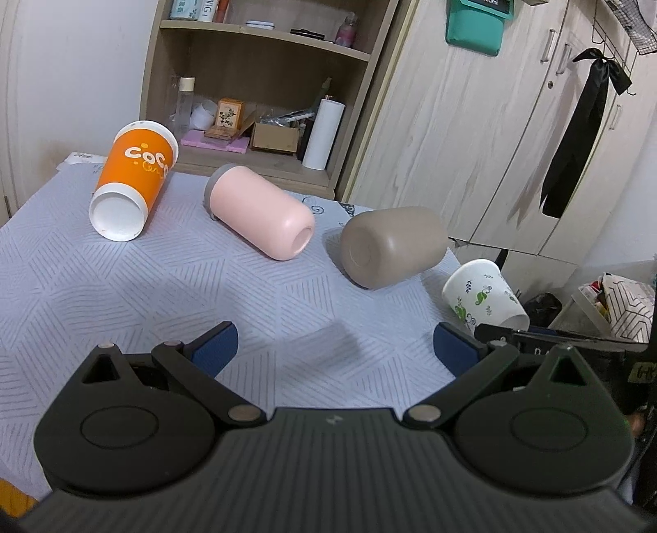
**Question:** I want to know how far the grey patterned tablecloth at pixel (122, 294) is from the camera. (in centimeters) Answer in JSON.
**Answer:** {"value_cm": 19.8}

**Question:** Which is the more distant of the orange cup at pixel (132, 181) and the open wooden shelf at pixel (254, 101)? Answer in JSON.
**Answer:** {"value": "open wooden shelf"}

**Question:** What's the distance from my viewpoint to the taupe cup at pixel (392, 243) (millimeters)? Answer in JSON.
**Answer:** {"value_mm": 262}

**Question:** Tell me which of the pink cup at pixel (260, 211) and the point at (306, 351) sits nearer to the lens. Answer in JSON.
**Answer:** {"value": "point at (306, 351)"}

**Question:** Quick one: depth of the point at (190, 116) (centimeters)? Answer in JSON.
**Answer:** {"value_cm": 70.6}

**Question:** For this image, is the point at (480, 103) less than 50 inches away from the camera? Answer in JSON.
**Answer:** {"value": true}

